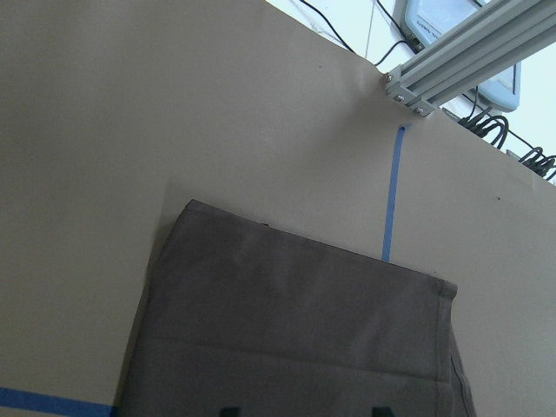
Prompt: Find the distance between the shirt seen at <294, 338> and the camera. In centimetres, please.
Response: 35.0 cm

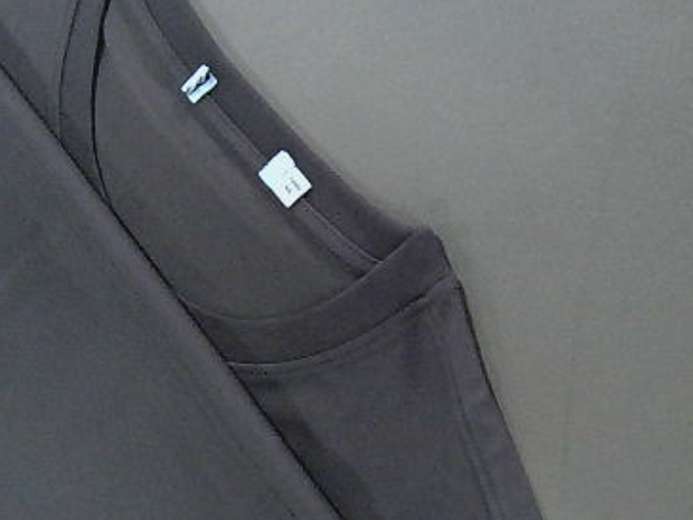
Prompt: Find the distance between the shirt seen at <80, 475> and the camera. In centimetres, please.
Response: 36.0 cm

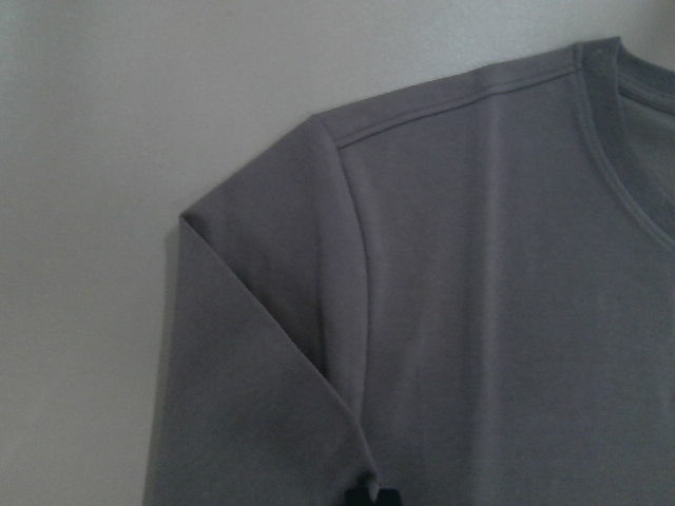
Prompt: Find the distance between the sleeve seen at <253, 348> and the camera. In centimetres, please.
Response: 18.5 cm

